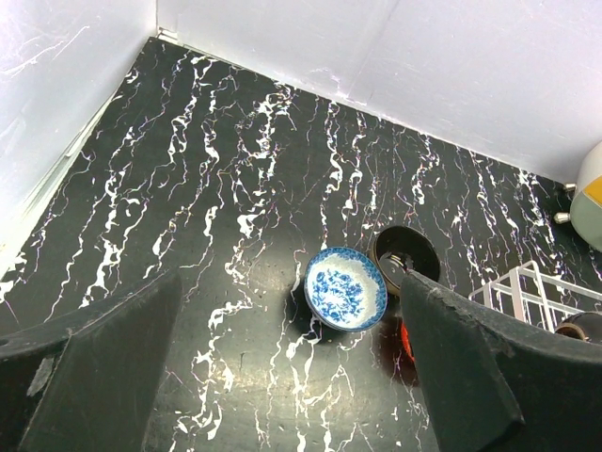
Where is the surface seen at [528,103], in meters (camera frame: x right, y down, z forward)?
(0.465, -0.249, 0.723)

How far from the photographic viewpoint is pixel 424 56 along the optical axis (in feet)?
2.23

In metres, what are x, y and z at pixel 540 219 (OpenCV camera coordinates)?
(0.524, -0.019, 0.776)

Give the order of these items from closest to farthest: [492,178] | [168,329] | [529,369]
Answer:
[529,369] < [168,329] < [492,178]

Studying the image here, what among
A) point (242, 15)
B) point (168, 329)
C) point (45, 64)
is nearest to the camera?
point (168, 329)

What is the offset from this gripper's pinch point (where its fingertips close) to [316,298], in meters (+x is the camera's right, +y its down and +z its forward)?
(0.033, 0.078, 0.363)

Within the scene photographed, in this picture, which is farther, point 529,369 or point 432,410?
point 432,410

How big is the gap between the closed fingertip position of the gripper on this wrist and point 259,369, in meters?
0.35

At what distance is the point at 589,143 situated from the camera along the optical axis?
780 millimetres

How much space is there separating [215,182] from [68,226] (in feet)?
0.69

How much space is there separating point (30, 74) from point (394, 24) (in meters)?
0.56

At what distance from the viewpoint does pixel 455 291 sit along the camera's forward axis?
24.06 inches

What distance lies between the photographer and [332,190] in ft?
2.09

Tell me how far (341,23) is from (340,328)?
1.729ft

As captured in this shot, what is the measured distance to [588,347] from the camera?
0.231ft

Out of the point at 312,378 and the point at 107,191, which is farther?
the point at 107,191

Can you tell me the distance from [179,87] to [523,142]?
0.72m

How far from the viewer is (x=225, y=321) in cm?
47.2

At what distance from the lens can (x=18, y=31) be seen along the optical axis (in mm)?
384

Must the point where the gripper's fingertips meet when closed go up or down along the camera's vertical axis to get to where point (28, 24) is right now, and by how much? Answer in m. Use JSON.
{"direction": "up", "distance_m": 0.239}

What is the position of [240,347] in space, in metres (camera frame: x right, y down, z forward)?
(-0.067, 0.149, 0.461)

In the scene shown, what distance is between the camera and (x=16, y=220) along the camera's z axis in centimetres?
45.3

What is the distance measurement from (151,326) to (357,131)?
0.68 m

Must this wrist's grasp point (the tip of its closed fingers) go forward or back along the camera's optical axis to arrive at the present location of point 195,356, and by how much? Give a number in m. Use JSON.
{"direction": "forward", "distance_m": 0.291}

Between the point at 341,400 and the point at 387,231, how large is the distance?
0.25 meters

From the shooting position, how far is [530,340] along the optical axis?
7.5cm

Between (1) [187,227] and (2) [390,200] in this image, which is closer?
(1) [187,227]
